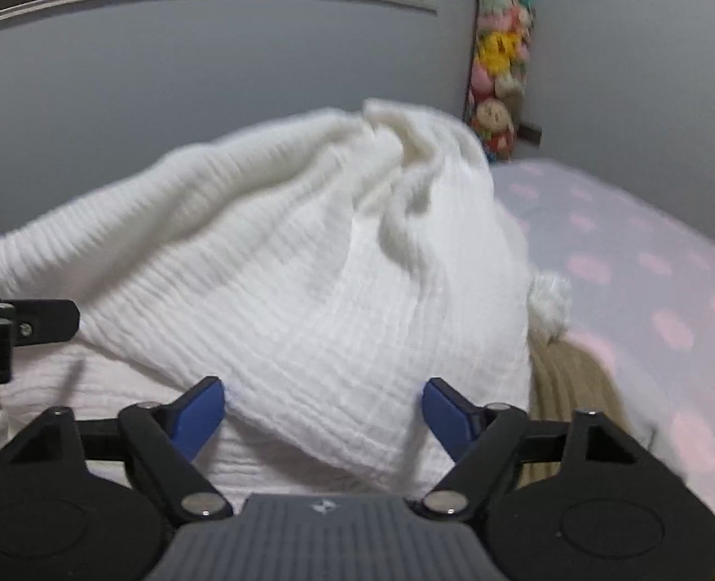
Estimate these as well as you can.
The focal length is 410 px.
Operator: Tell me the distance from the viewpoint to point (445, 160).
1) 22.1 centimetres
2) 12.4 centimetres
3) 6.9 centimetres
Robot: 1)
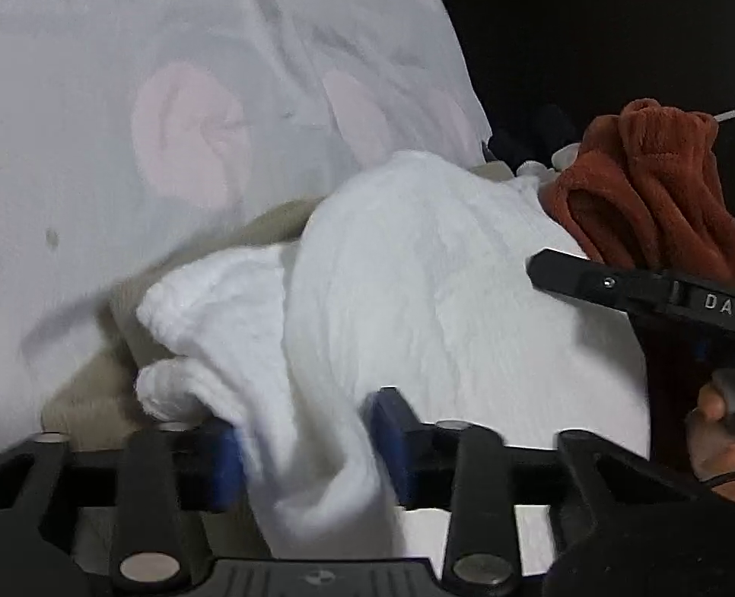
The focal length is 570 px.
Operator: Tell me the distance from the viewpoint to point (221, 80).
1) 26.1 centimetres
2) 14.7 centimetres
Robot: 1)
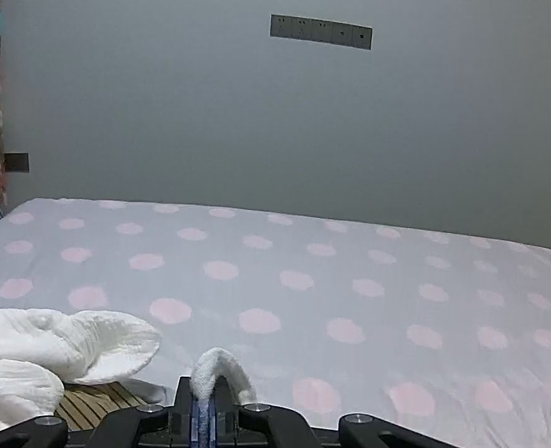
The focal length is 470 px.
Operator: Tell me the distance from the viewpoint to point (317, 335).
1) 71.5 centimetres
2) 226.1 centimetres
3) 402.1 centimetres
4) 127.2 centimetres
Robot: 1)
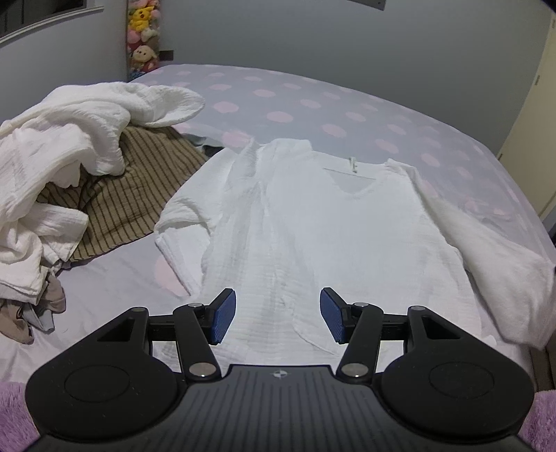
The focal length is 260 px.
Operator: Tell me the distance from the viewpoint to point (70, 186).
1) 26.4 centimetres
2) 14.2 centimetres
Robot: 1)
